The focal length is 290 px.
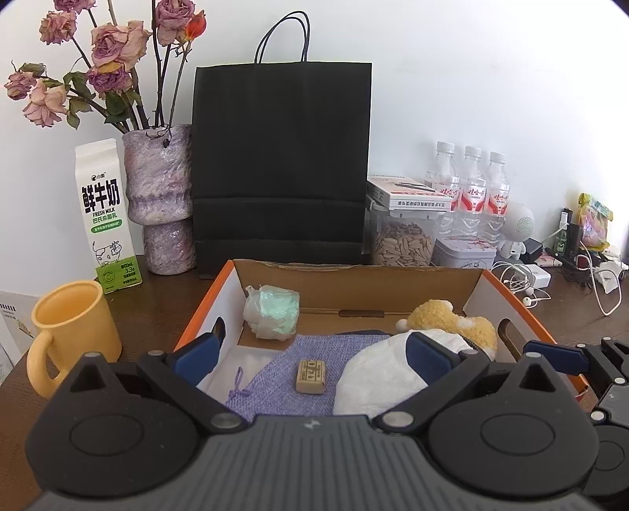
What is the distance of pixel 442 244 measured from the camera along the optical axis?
45.5 cm

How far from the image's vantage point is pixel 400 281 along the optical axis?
13.78 inches

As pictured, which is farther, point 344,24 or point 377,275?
point 344,24

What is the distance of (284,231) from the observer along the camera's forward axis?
431mm

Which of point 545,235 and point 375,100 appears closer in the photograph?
point 375,100

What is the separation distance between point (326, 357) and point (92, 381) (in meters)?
0.206

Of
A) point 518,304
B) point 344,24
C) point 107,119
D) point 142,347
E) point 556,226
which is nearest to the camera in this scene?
point 518,304

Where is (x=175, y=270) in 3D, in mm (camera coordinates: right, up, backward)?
(-229, -14, -453)

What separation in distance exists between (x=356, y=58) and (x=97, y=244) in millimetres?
521

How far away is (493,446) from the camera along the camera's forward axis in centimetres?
4.3

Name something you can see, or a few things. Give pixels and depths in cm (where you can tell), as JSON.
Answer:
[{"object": "milk carton", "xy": [106, 216], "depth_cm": 35.2}, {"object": "woven lilac pouch", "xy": [283, 374], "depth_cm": 21.9}, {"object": "dark wooden table", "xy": [570, 311]}, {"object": "smooth yellow mug", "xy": [71, 326], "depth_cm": 20.4}, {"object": "cardboard box", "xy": [354, 281], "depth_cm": 35.1}, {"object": "small tan block", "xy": [311, 376], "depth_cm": 21.7}]

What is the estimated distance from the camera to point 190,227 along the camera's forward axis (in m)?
0.453

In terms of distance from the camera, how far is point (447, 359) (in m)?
0.093

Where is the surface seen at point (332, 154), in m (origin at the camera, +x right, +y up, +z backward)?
(0.027, 0.148, -0.384)

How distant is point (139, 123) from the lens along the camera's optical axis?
0.409 metres

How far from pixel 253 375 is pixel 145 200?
0.323 m

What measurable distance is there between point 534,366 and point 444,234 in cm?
46.8

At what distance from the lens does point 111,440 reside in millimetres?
43
